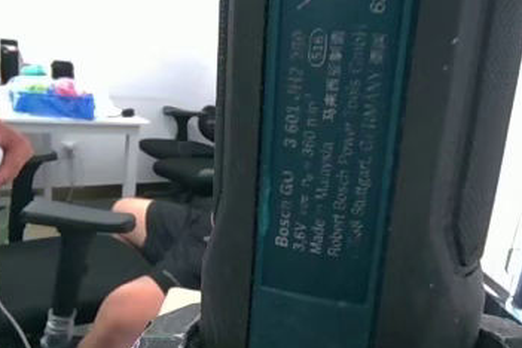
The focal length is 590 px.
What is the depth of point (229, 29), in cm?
6.4
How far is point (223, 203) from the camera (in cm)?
6.9
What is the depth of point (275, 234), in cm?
6.6
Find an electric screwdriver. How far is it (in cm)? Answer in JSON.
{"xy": [368, 70], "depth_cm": 6.0}
